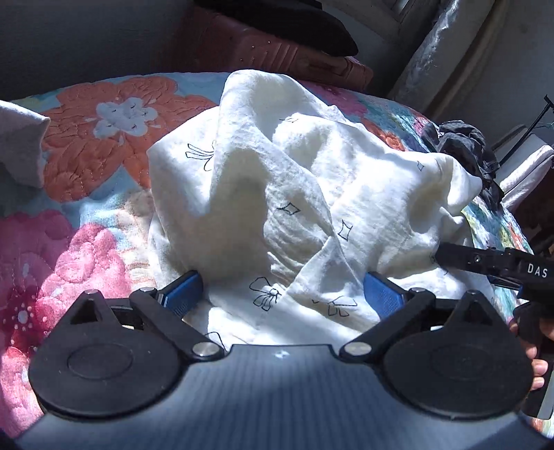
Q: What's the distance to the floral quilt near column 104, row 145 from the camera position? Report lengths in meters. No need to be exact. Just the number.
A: 0.17
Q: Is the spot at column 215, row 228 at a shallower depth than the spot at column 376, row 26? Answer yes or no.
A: yes
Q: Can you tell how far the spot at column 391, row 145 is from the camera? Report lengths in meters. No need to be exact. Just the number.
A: 0.40
